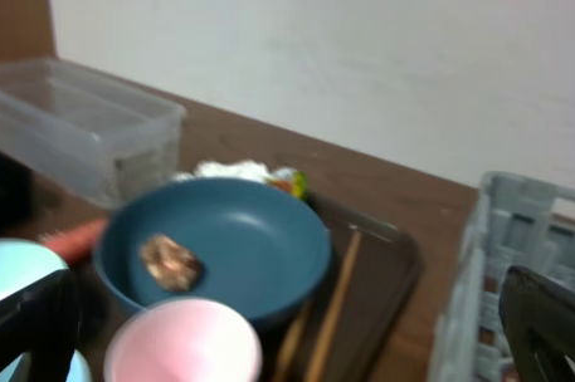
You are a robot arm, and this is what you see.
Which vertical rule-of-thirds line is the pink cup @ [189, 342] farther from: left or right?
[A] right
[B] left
[A]
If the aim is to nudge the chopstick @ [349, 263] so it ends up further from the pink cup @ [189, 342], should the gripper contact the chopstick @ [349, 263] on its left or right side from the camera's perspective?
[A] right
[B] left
[B]
